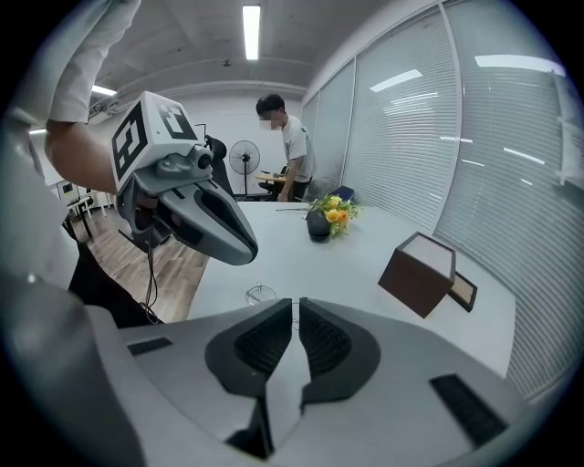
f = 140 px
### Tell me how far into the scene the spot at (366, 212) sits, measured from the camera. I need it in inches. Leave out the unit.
30.0

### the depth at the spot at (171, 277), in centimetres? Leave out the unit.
99.2

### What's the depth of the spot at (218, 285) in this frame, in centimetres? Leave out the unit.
24.3

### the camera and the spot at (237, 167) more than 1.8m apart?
Yes.

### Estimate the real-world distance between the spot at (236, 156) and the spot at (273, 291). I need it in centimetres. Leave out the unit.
350.8

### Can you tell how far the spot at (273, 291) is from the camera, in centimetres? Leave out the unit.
24.9

